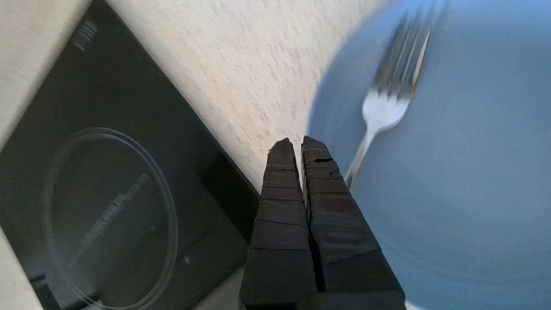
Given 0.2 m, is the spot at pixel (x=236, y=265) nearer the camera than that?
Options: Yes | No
No
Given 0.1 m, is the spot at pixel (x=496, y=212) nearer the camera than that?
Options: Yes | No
No
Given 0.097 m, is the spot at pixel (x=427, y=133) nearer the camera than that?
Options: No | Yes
No
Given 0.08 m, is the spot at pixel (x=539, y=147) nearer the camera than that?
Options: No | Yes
No
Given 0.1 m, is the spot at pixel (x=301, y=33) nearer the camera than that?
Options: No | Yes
No
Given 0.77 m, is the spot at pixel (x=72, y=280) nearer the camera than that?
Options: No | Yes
Yes
